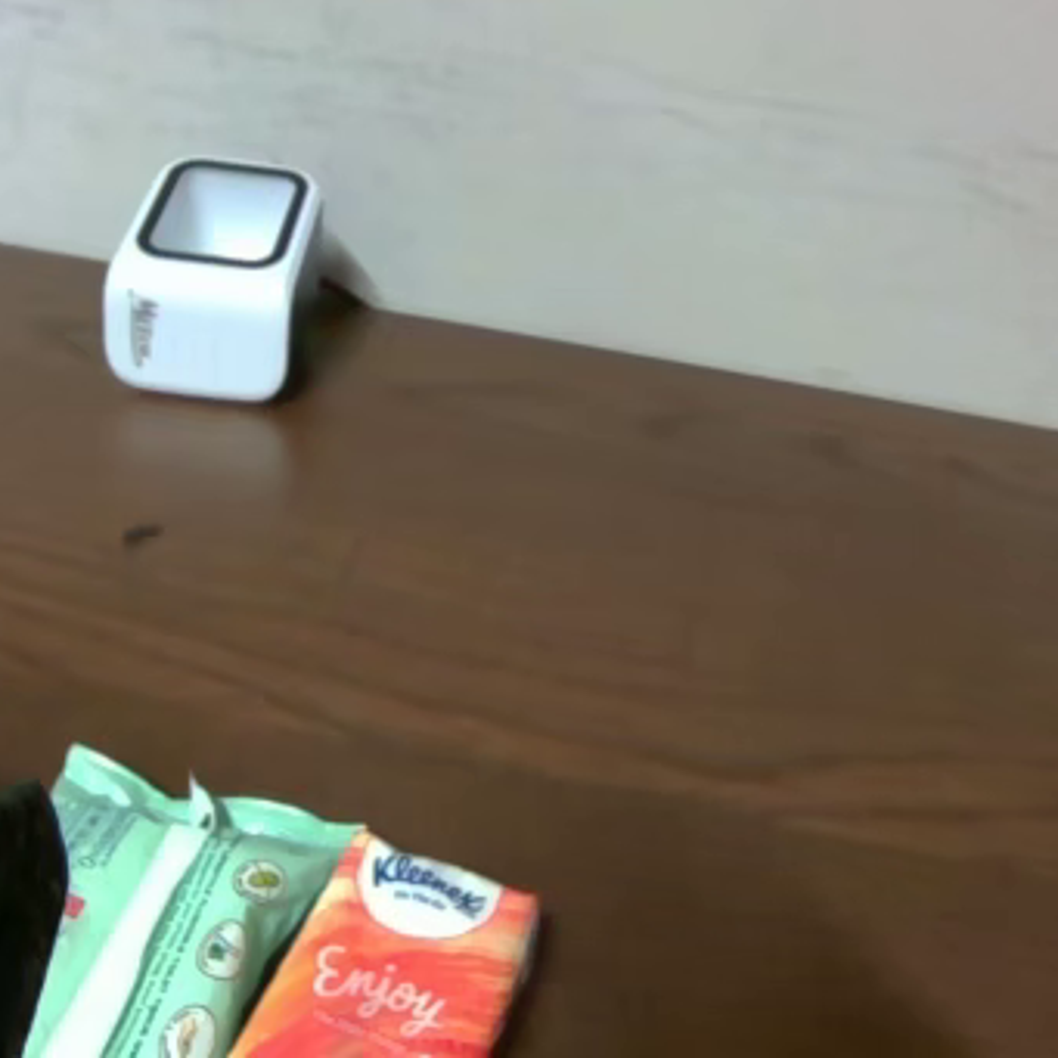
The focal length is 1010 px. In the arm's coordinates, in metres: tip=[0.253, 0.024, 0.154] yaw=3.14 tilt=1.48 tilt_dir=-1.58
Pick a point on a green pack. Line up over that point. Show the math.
Green pack: pixel (200, 870)
Spot straight below the gripper: below the image
Error right in the image ≈ -0.072 m
Error up in the image ≈ 0.099 m
Image right, in the arm's axes = (cos(yaw), sin(yaw)) = (cos(3.14), sin(3.14)) = (-1.000, 0.002)
Image up, in the arm's axes = (-sin(yaw), cos(yaw)) = (-0.002, -1.000)
Move = error right · image right + error up · image up = -0.072 · (-1.000, 0.002) + 0.099 · (-0.002, -1.000) = (0.072, -0.099) m
New position = tip + move = (0.253, 0.024) + (0.072, -0.099) = (0.325, -0.075) m
Distance to move = √(0.072² + (-0.099)²) = 0.122 m
Already lined up (within 0.02 m)? 0.122 ≥ 0.02, so no
